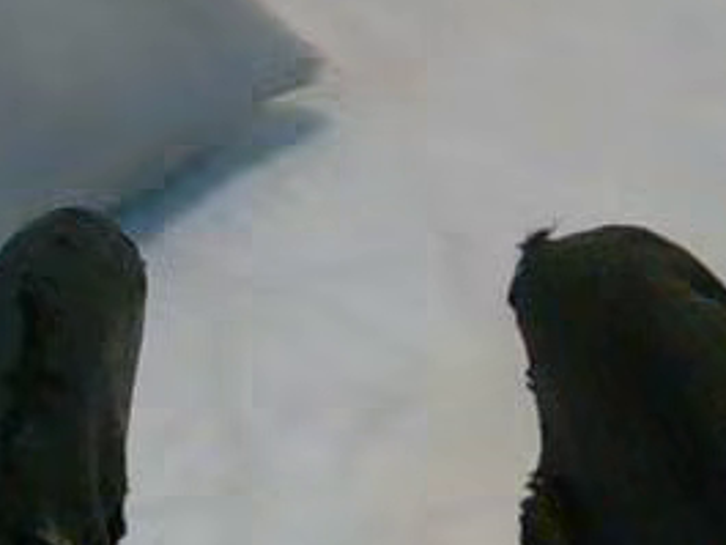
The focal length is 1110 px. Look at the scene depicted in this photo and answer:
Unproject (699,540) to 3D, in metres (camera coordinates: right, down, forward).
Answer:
(0.020, 0.016, 0.069)

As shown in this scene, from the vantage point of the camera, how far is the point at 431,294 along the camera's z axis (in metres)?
0.357

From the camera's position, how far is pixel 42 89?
0.298m

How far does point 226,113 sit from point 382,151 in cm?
7.2

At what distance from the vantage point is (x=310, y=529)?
0.290m

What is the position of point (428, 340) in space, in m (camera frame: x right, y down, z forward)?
(0.020, 0.020, 0.342)

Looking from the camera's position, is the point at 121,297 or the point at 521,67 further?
the point at 521,67

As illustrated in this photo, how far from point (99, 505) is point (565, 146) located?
1.200ft

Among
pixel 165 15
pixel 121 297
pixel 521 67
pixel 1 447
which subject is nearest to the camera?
pixel 1 447

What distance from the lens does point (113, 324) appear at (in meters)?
0.089

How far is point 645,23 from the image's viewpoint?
0.492 meters

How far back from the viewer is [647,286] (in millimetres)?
86

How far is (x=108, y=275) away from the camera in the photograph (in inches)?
3.61

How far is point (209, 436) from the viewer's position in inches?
12.22

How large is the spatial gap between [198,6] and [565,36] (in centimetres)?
19.3

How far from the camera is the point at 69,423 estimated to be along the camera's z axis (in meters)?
0.073

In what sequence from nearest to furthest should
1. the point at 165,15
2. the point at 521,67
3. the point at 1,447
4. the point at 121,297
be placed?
1. the point at 1,447
2. the point at 121,297
3. the point at 165,15
4. the point at 521,67

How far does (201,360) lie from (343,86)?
0.161 metres

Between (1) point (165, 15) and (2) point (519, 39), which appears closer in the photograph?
(1) point (165, 15)

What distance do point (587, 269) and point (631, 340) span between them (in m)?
0.011

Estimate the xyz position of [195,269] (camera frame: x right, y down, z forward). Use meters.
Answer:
(-0.055, -0.001, 0.362)

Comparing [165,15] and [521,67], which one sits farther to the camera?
[521,67]

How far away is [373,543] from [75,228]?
208mm
